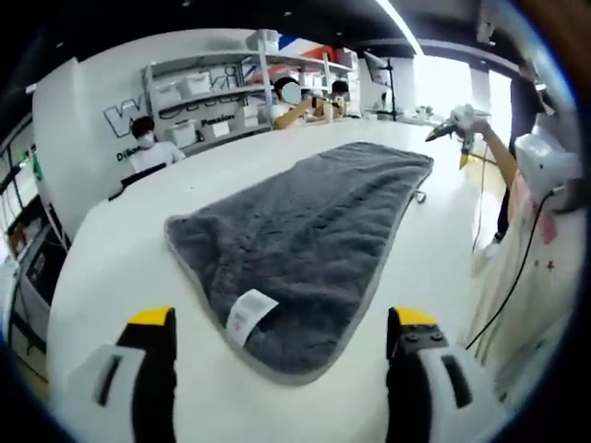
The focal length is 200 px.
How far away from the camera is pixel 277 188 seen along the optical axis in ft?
1.158

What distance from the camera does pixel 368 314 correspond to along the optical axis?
15.1cm

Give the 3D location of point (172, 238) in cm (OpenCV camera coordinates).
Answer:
(-18.7, 2.7, 26.8)

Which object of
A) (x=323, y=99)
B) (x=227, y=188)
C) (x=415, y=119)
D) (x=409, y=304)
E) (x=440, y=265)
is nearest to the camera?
(x=409, y=304)

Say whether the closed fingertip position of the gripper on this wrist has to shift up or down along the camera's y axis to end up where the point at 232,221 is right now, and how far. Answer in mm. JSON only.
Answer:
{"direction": "up", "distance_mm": 50}

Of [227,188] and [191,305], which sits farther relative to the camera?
[227,188]

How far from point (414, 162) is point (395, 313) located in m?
0.493

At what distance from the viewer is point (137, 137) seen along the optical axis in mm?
1187

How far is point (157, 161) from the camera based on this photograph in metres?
1.334

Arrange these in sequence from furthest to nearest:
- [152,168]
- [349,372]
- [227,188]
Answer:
1. [152,168]
2. [227,188]
3. [349,372]

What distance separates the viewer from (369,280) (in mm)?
176

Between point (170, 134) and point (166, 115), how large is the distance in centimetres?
68.6

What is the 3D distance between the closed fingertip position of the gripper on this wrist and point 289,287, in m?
0.056

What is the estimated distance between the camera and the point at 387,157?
0.489 m

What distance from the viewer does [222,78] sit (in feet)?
8.241

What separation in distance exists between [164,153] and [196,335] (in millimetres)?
1762

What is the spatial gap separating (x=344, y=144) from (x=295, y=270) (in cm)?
62.8

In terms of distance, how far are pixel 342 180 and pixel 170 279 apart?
34.1cm

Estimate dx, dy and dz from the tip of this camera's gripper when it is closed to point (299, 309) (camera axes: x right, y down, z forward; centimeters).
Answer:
(1.1, 2.7, 3.4)

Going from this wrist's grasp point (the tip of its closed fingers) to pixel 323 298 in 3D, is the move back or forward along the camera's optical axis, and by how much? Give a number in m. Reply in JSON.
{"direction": "forward", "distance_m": 0.039}

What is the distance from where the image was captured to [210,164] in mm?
694

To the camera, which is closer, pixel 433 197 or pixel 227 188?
pixel 433 197

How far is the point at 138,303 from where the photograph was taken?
0.178 m

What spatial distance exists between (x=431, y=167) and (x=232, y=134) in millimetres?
2376

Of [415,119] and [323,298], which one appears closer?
[323,298]

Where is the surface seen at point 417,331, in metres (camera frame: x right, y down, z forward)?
(0.063, 0.054, 0.068)

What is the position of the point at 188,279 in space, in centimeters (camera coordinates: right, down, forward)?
(-12.6, 7.2, 21.3)
